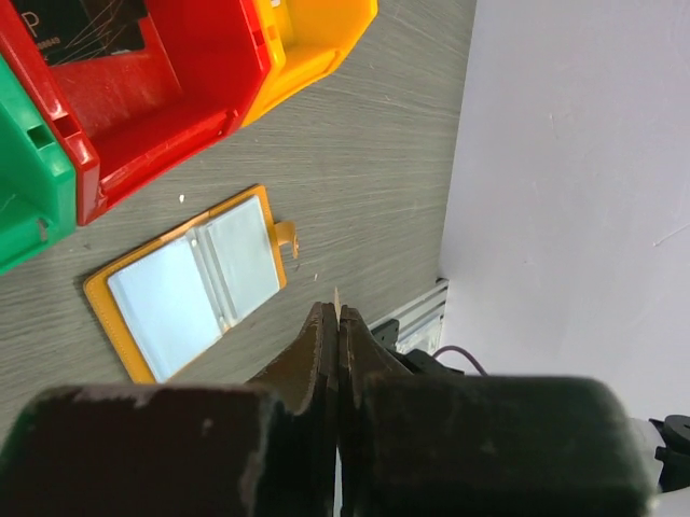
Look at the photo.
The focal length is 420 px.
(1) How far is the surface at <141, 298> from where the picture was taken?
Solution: ~281mm
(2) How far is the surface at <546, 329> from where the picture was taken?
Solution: ~710mm
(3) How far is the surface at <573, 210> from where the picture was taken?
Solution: ~650mm
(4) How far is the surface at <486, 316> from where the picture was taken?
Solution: ~770mm
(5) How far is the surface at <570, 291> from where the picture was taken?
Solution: ~674mm
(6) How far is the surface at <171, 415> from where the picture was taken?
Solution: ~32mm
